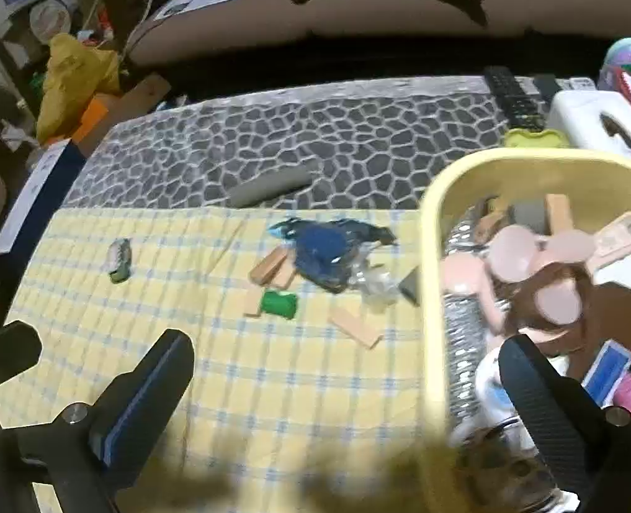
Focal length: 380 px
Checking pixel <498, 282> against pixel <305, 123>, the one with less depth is pixel <498, 282>.
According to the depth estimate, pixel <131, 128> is 0.632 meters from the camera.
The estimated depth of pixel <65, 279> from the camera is 0.455 meters.
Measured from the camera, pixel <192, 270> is 0.415 meters away.
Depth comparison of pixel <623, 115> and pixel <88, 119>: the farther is pixel <88, 119>.
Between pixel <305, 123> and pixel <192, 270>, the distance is 0.271 meters.
